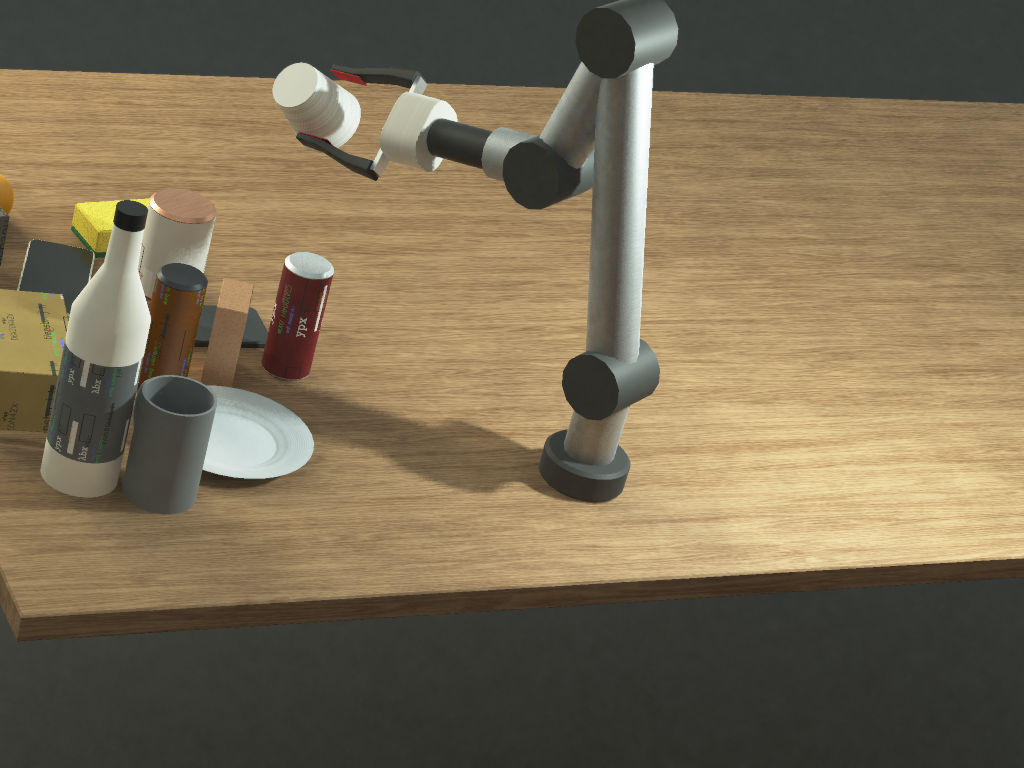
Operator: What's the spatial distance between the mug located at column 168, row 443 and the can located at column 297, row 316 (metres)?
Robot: ~0.32 meters
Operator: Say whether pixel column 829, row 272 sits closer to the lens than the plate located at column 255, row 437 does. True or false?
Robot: False
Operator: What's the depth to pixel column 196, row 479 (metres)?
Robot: ~2.75 meters
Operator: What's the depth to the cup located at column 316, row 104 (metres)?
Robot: ~3.03 meters
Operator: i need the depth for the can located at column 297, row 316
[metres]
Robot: ~2.98 meters
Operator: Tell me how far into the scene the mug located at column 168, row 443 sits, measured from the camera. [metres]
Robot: ~2.71 meters
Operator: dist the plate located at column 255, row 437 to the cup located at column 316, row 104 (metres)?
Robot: ~0.38 meters
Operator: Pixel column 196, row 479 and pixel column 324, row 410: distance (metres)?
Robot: ~0.27 meters
